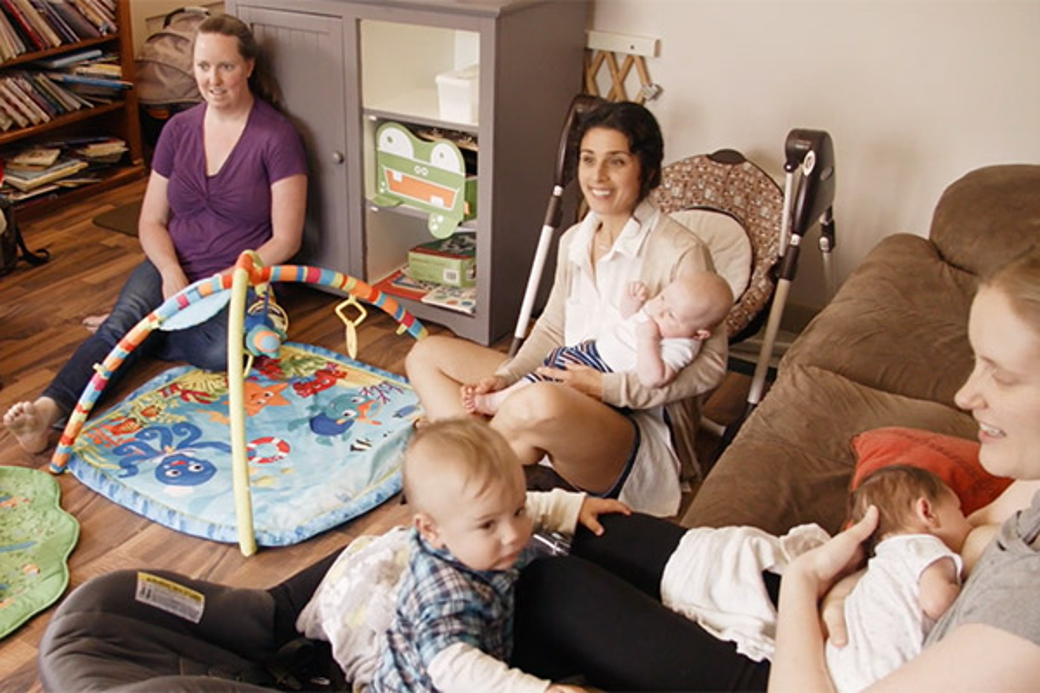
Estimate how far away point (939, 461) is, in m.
1.593
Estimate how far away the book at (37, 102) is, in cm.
377.5
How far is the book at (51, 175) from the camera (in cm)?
381.2
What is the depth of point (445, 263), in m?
3.230
